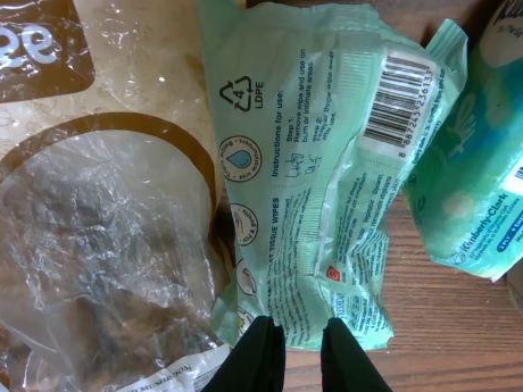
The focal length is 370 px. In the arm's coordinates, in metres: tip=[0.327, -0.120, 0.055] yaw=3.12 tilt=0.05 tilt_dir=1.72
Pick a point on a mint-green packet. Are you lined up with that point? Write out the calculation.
Mint-green packet: pixel (333, 96)
Where the gripper would land: (294, 298)
Error right in the image ≈ 0.010 m
Error up in the image ≈ 0.054 m
Image right, in the arm's axes = (cos(yaw), sin(yaw)) = (cos(3.12), sin(3.12)) = (-1.000, 0.022)
Image up, in the arm's axes = (-sin(yaw), cos(yaw)) = (-0.022, -1.000)
Move = error right × image right + error up × image up = 0.010 × (-1.000, 0.022) + 0.054 × (-0.022, -1.000) = (-0.011, -0.054) m
New position = tip + move = (0.327, -0.120) + (-0.011, -0.054) = (0.316, -0.174) m
Length of the move = √((-0.011)² + (-0.054)²) = 0.055 m
Lined up (within 0.02 m)? 0.055 ≥ 0.02, so no
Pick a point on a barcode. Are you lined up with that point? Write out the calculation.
Barcode: pixel (406, 77)
Where the gripper would land: (294, 298)
Error right in the image ≈ 0.029 m
Error up in the image ≈ 0.059 m
Image right, in the arm's axes = (cos(yaw), sin(yaw)) = (cos(3.12), sin(3.12)) = (-1.000, 0.022)
Image up, in the arm's axes = (-sin(yaw), cos(yaw)) = (-0.022, -1.000)
Move = error right × image right + error up × image up = 0.029 × (-1.000, 0.022) + 0.059 × (-0.022, -1.000) = (-0.030, -0.058) m
New position = tip + move = (0.327, -0.120) + (-0.030, -0.058) = (0.297, -0.178) m
Length of the move = √((-0.030)² + (-0.058)²) = 0.065 m
Lined up (within 0.02 m)? 0.065 ≥ 0.02, so no
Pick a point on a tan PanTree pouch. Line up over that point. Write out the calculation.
Tan PanTree pouch: pixel (77, 182)
Where the gripper would land: (294, 298)
Error right in the image ≈ -0.069 m
Error up in the image ≈ 0.025 m
Image right, in the arm's axes = (cos(yaw), sin(yaw)) = (cos(3.12), sin(3.12)) = (-1.000, 0.022)
Image up, in the arm's axes = (-sin(yaw), cos(yaw)) = (-0.022, -1.000)
Move = error right × image right + error up × image up = -0.069 × (-1.000, 0.022) + 0.025 × (-0.022, -1.000) = (0.068, -0.027) m
New position = tip + move = (0.327, -0.120) + (0.068, -0.027) = (0.395, -0.147) m
Length of the move = √(0.068² + (-0.027)²) = 0.073 m
Lined up before moving (within 0.02 m)? 0.073 ≥ 0.02, so no
